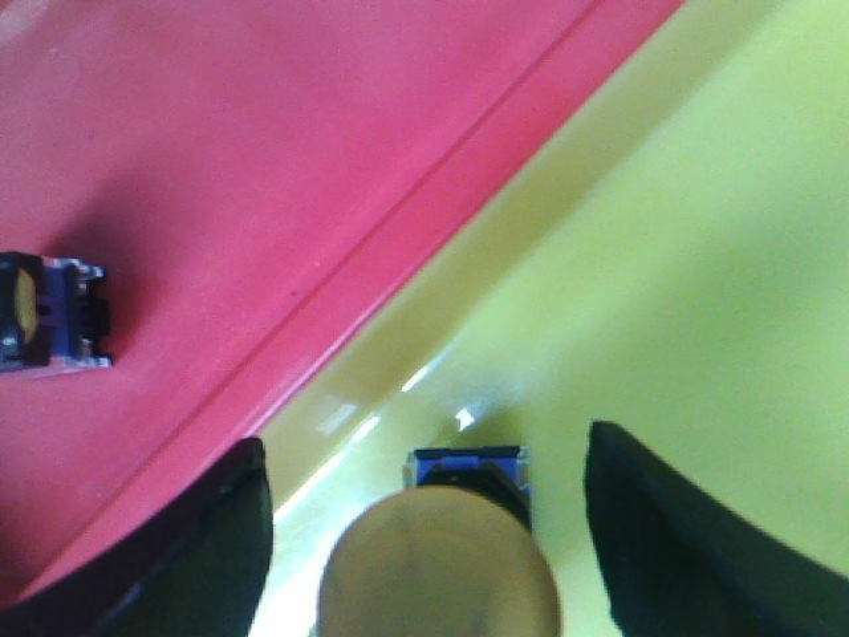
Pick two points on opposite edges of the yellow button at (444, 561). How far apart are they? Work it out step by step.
True size ≈ 3.4 cm
Endpoints: (328, 561), (545, 561)
Size in the image = 545 - 328 = 217 px
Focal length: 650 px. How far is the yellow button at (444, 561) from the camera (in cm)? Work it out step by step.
Depth = focal length × true size / size in the image = 650 × 3.4 / 217 = 10.2 cm
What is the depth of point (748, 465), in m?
0.162
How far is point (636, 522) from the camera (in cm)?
9.2
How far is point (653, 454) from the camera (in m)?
0.100
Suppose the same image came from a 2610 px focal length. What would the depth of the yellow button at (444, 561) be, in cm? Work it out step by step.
Depth = focal length × true size / size in the image = 2610 × 3.4 / 217 = 40.9 cm
